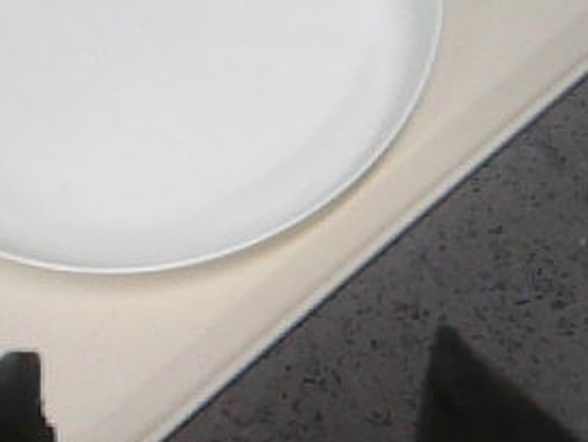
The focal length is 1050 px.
Prompt: What distance separates the spot at (x=406, y=337) from the spot at (x=170, y=393), in mm? No need to be exact. Tell me briefly.
Response: The spot at (x=170, y=393) lies at a distance from the spot at (x=406, y=337) of about 65 mm.

Prompt: Along the viewing direction, how far away is the spot at (x=406, y=363), in mm? No need to be exact. Tell me briefly.
Response: The distance between the lens and the spot at (x=406, y=363) is 284 mm.

Prompt: i need the depth for the spot at (x=406, y=337)
(Unit: mm) No need to be exact. Tell me briefly.
Response: In this image, the depth of the spot at (x=406, y=337) is roughly 287 mm.

Prompt: If I'm looking through this camera, how far away is the spot at (x=162, y=123), in mm? No need to be exact. Tell me briefly.
Response: Measured from the camera, the spot at (x=162, y=123) is 317 mm away.

Prompt: Depth to the spot at (x=277, y=226), please. (Unit: mm) No need to be exact. Tell me briefly.
Response: The spot at (x=277, y=226) lies at roughly 293 mm from the camera.

Prompt: Checking: how far is the spot at (x=170, y=393) from my camera right now, in mm? No need to be exact. Tell me briefly.
Response: The spot at (x=170, y=393) appears at a camera distance of 283 mm.

Prompt: Guess how far the spot at (x=48, y=41) is from the lens. (Unit: mm) No need to be exact. Tell me briefly.
Response: The spot at (x=48, y=41) is at a depth of 332 mm.

Prompt: Give me the range from the camera to the spot at (x=389, y=168). (Unit: mm) No need to be exact. Tell me briefly.
Response: The range from the camera to the spot at (x=389, y=168) is 309 mm.

